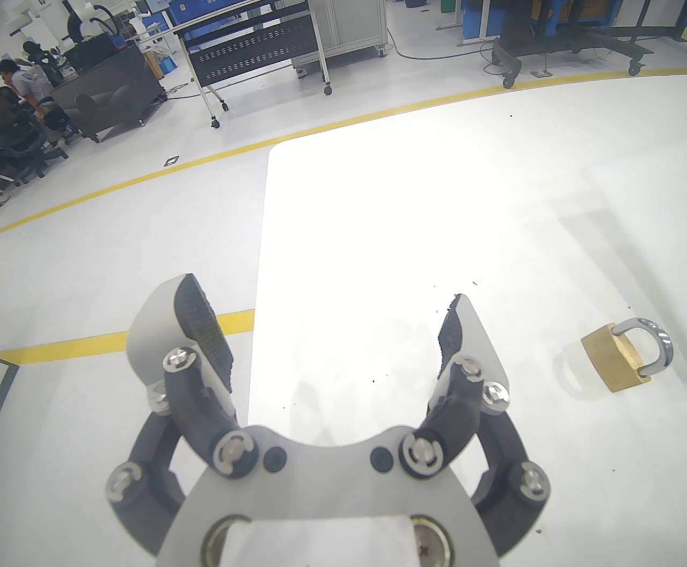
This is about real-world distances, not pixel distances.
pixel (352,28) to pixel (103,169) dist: 3.06 m
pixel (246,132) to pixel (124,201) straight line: 1.23 m
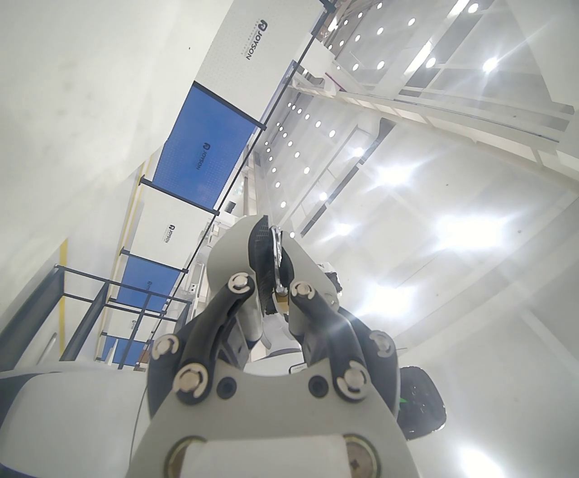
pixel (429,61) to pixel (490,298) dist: 6.37 m
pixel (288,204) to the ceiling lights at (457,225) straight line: 5.60 m
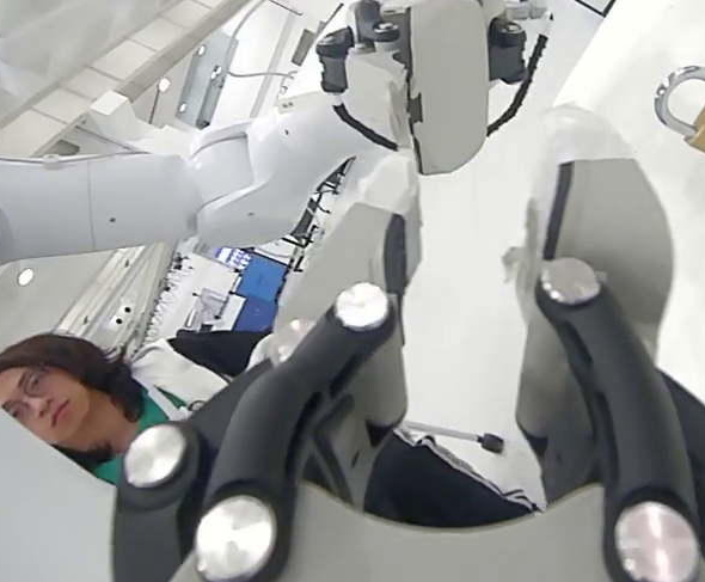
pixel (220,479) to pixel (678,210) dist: 0.34 m
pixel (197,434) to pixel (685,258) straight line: 0.31 m
